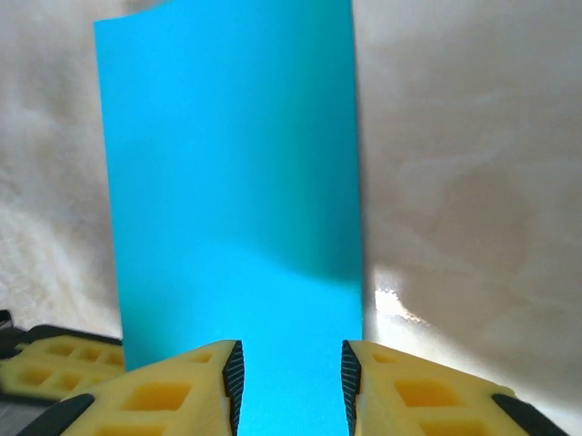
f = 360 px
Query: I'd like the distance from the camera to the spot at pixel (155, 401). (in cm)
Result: About 7.3 centimetres.
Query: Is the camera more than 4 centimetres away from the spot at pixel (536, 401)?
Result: Yes.
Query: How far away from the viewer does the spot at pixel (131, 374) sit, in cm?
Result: About 7.2 centimetres.
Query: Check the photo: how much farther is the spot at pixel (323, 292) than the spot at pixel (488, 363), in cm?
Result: About 2.1 centimetres.
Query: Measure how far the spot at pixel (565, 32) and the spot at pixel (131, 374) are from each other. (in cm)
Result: About 10.6 centimetres.
